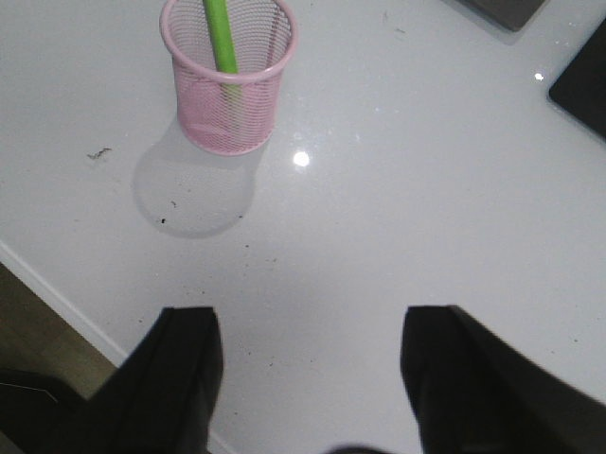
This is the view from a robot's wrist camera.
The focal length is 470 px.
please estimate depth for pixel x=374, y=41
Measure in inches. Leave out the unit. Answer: 18.5
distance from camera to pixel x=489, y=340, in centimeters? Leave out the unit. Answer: 9.3
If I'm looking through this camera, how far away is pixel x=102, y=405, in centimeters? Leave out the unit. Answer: 7.8
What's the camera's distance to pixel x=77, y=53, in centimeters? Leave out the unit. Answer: 40.0
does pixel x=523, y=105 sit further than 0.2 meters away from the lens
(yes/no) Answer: Yes
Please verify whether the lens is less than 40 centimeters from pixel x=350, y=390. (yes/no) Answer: Yes
